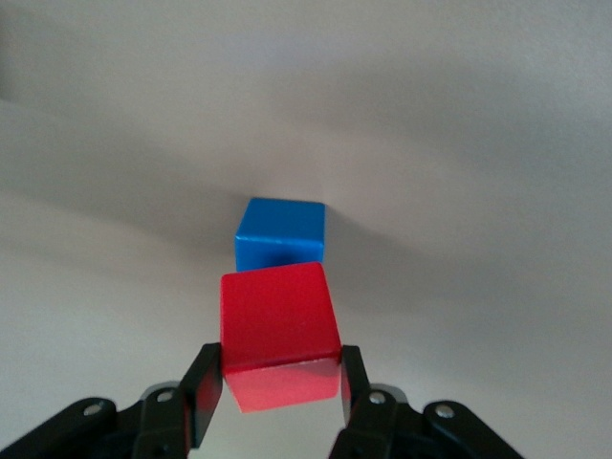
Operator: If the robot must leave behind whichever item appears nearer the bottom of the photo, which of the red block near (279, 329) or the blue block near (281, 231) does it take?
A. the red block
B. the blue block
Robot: B. the blue block
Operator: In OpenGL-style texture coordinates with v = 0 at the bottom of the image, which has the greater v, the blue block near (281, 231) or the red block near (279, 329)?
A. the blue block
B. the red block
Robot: A. the blue block
